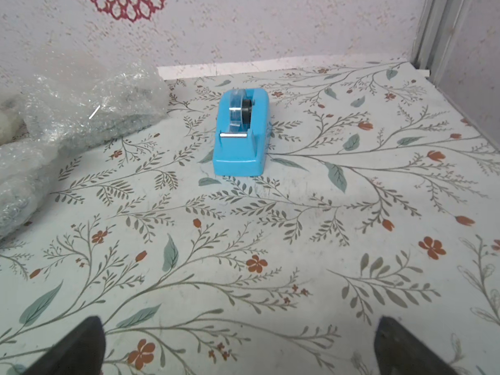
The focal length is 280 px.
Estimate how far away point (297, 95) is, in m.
0.380
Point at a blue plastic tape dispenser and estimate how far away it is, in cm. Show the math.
Pixel: (242, 118)
Endpoints: (216, 129), (268, 135)
Span in pixels = sqrt((268 - 216)^2 + (135 - 129)^2) = 52 px
True span ≈ 5.3 cm
Distance from the camera = focal length * true span / span in pixels = 280 * 5.3 / 52 = 28.5 cm
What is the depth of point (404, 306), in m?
0.175
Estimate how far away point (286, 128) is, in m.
0.326
